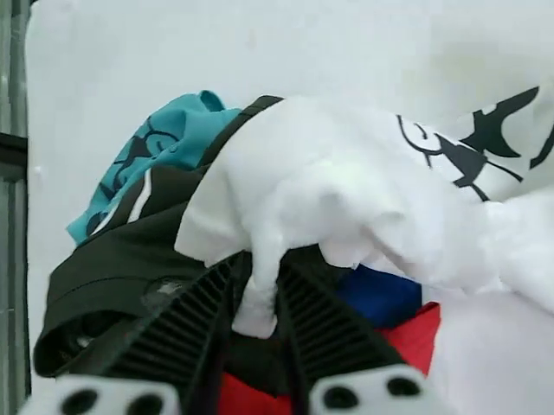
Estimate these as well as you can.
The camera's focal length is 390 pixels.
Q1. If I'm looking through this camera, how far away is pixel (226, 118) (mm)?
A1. Around 284 millimetres

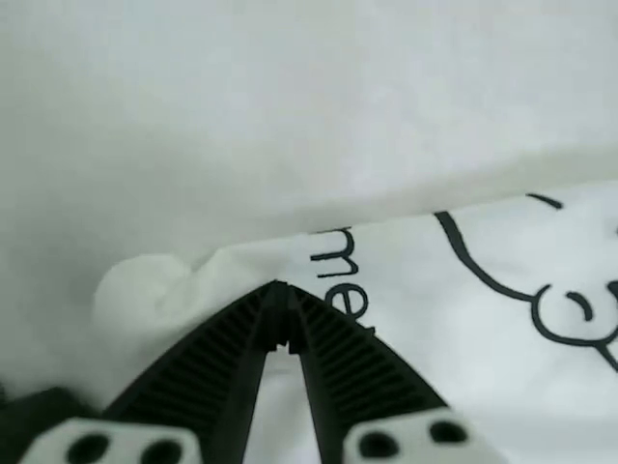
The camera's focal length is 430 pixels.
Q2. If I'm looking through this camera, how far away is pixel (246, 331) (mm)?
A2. Around 108 millimetres

